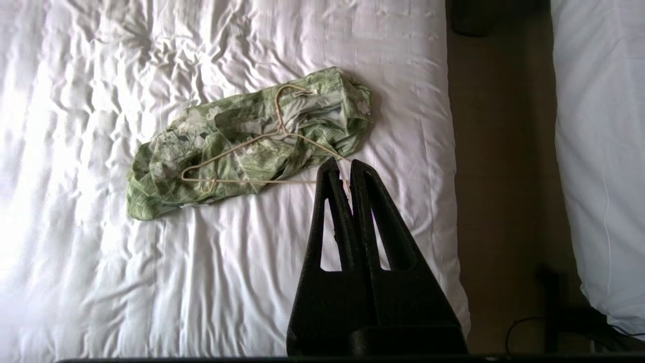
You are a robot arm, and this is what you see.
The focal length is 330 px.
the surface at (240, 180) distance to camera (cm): 67.7
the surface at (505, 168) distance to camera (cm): 134.3
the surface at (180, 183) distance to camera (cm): 66.4
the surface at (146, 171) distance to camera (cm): 65.5
